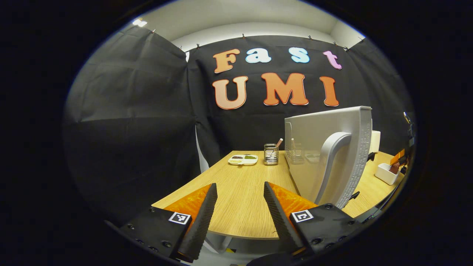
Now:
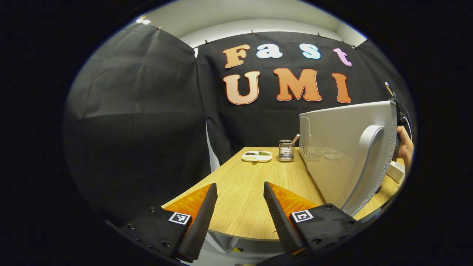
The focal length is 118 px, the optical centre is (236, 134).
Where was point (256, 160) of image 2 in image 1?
[241, 163]
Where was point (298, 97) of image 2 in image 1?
[284, 102]
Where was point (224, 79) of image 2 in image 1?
[213, 84]
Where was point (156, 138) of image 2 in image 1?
[147, 142]
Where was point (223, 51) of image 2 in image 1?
[213, 56]
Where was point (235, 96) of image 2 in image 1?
[223, 101]
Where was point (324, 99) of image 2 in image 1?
[311, 103]
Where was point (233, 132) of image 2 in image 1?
[222, 136]
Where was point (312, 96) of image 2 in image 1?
[298, 100]
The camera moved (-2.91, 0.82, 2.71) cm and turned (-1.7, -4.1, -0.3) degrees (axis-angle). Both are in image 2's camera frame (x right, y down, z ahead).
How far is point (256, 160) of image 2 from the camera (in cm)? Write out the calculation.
Same point in image 1: (241, 163)
Lens distortion: too large to triangulate
Depth by eye ≈ 57.8 cm
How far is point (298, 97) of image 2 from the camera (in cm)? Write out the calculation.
Same point in image 1: (284, 102)
Lens distortion: too large to triangulate
Depth by eye ≈ 78.4 cm
